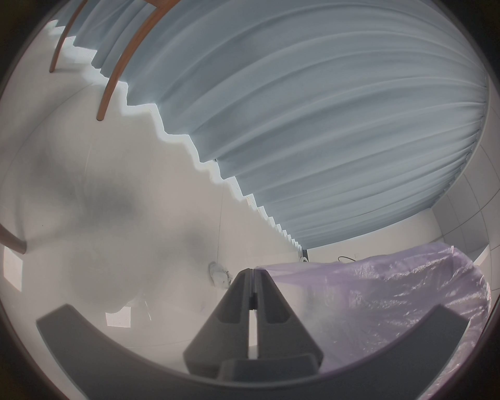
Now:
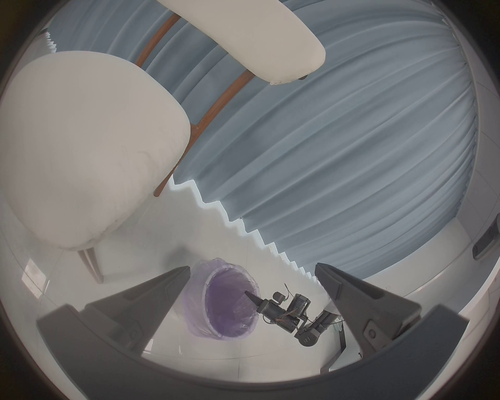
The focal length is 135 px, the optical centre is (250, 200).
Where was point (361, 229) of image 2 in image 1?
[348, 192]
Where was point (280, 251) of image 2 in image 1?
[258, 204]
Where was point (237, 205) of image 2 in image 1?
[212, 140]
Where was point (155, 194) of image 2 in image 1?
[98, 118]
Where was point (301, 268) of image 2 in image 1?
[278, 225]
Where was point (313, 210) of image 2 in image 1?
[305, 159]
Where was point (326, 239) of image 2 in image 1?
[311, 196]
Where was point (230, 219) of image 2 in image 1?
[202, 160]
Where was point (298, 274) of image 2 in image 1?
[274, 231]
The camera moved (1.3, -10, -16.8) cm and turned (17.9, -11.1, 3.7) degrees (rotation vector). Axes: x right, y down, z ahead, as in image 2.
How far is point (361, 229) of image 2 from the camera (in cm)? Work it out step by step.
Same point in image 1: (348, 192)
Lens distortion: too large to triangulate
Depth by eye ≈ 90.6 cm
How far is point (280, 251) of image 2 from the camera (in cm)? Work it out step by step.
Same point in image 1: (258, 204)
Lens distortion: small
Corrected for the turn = (258, 204) rotated by (-17.9, 11.1, -3.7) degrees = (288, 248)
Shift in x = 288 − 280 = 8 px, too small to triangulate
Depth by eye ≈ 110.6 cm
